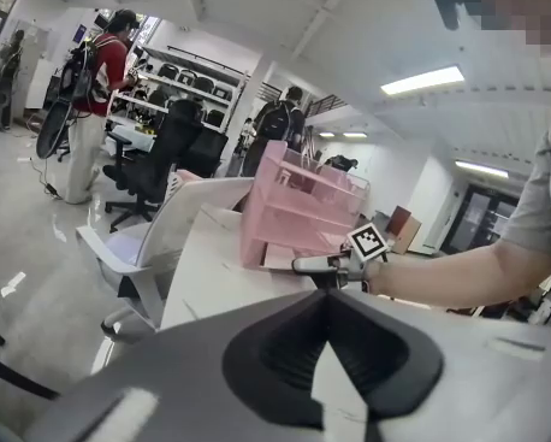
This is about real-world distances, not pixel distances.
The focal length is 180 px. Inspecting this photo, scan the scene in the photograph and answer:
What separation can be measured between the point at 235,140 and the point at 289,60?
5.885 ft

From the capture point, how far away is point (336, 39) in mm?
1711

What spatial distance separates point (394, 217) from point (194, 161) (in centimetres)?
375.9

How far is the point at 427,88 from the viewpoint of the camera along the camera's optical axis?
1.63 m

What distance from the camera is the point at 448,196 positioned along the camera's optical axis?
331.0 centimetres

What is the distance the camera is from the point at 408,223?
3.13m

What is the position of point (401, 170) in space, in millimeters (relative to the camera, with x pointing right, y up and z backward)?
(2890, 1164, -3443)

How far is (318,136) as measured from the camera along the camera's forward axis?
574.9 centimetres

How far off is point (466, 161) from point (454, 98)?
5.464 feet

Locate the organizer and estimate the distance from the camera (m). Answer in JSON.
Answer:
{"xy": [288, 214], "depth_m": 0.383}

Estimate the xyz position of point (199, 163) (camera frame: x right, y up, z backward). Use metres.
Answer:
(-0.904, 0.646, -2.049)

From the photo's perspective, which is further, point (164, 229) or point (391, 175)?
point (391, 175)

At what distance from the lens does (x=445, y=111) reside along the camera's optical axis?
5.869 feet

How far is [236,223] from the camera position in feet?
2.00

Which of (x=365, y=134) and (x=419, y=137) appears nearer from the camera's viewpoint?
(x=419, y=137)

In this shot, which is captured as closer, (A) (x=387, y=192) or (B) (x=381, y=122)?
(B) (x=381, y=122)

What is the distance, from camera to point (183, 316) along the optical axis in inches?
10.11

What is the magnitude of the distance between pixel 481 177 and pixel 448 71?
13.541ft
